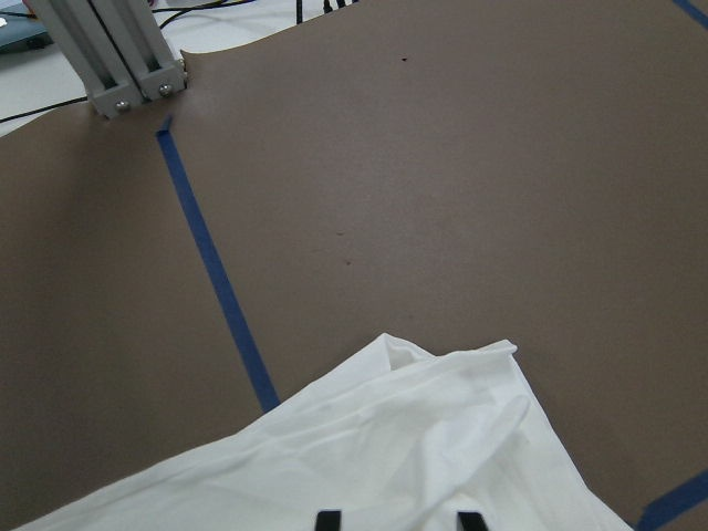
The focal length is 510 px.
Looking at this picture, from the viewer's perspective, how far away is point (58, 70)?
0.567m

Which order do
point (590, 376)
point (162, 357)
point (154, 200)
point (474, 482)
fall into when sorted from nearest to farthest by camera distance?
1. point (474, 482)
2. point (590, 376)
3. point (162, 357)
4. point (154, 200)

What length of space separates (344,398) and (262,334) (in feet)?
0.199

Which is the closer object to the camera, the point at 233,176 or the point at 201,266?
the point at 201,266

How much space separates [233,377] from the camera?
28.1 cm

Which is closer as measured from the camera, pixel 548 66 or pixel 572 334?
pixel 572 334

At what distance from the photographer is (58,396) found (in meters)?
0.283

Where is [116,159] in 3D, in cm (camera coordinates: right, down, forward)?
(-16.8, -7.4, 36.1)

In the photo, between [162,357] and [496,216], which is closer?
[162,357]

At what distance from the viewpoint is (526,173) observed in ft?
1.084

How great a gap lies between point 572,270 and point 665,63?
19.2 cm

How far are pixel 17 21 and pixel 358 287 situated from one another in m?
0.531

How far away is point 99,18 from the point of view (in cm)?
31.8

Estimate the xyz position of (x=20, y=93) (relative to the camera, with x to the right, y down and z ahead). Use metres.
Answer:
(-0.365, -0.186, 0.555)

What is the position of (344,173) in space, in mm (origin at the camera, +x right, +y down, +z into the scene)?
(-7, -61, 341)

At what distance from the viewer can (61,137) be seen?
37.5 centimetres

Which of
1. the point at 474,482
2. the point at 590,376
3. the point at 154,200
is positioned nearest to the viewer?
the point at 474,482

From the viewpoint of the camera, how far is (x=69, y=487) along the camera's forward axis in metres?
0.260

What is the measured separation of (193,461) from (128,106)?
0.254 metres

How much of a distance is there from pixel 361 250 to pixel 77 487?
19.7 cm

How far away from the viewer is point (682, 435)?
250mm

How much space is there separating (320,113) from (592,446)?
0.271 metres

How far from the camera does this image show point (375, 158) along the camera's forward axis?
1.132ft
